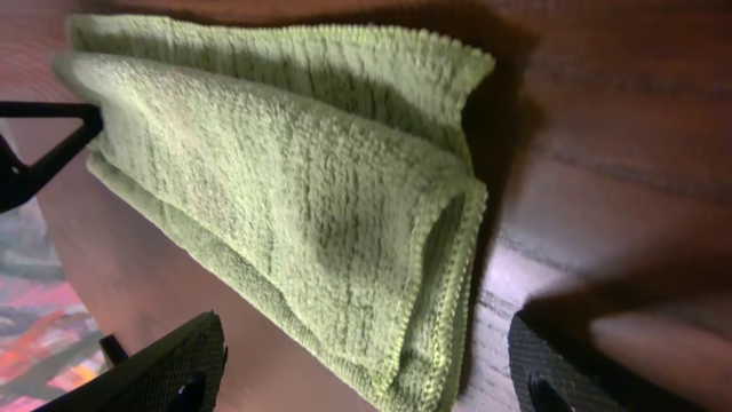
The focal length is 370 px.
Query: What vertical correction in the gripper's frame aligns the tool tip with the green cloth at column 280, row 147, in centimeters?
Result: 4.2 cm up
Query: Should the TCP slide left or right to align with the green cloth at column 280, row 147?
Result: left
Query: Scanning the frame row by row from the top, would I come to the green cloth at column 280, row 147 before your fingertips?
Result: yes
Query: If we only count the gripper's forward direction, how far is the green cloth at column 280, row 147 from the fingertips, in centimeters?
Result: 3.2 cm
